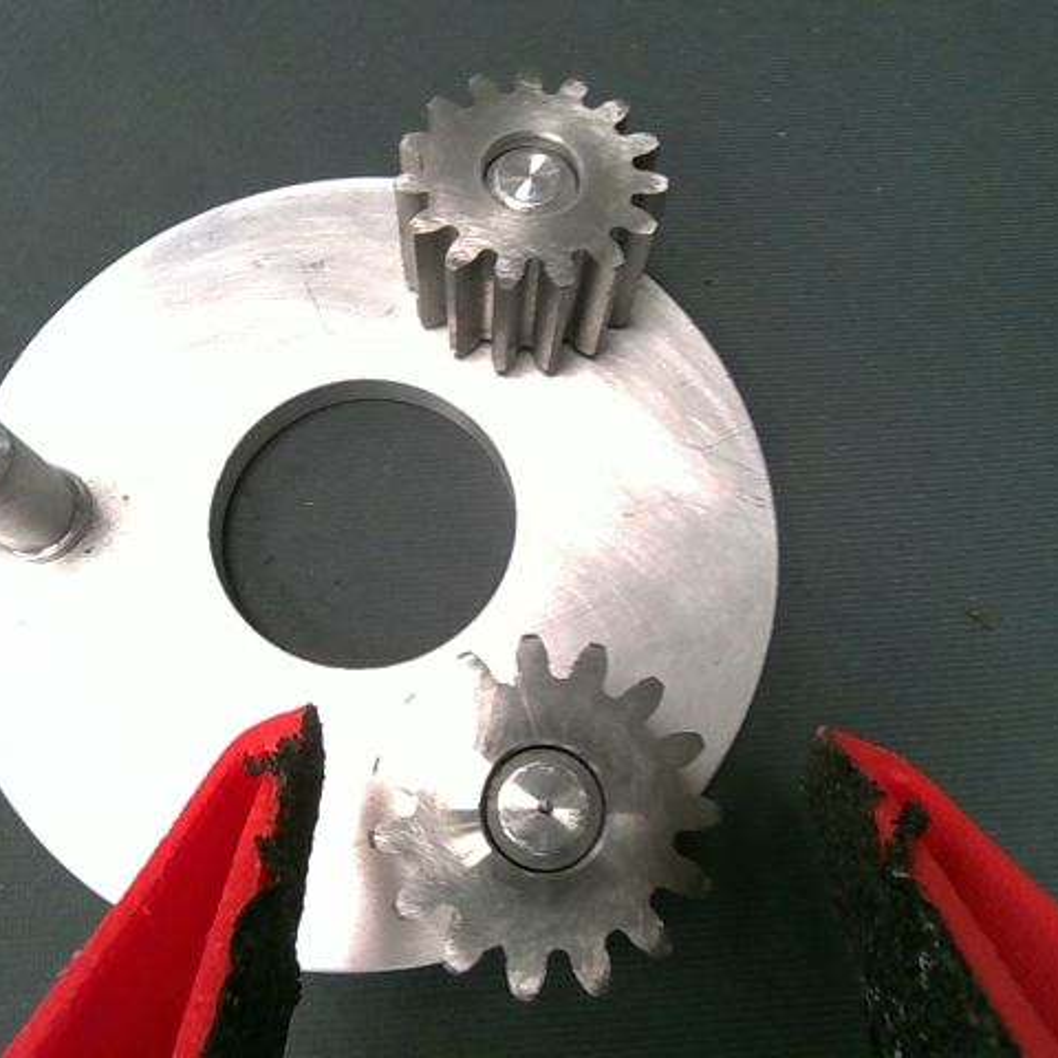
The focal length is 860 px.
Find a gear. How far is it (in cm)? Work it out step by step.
Pixel: (527, 199)
Edges: (531, 76), (531, 347)
Size in pixels = 347 - 76 = 271 px
Real size ≈ 4.1 cm
Distance from the camera = focal length × real size / size in pixels = 860 × 4.1 / 271 = 13.0 cm
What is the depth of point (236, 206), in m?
0.154
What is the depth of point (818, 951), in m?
0.127
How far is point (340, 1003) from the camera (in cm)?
12.3
